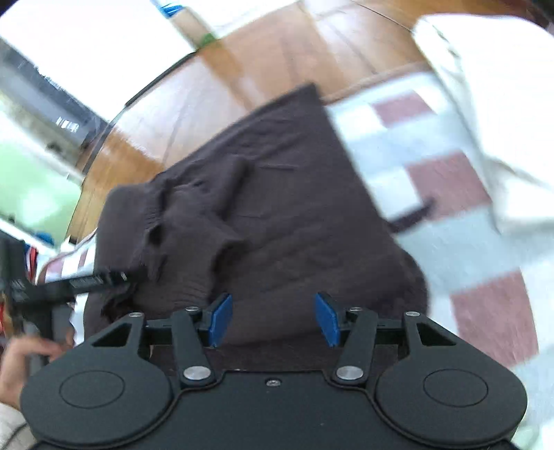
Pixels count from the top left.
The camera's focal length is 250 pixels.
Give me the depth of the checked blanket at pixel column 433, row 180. About 21.7 cm.
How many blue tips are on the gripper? two
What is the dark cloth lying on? a checked fabric
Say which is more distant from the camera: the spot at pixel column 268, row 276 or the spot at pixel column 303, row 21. The spot at pixel column 303, row 21.
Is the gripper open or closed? open
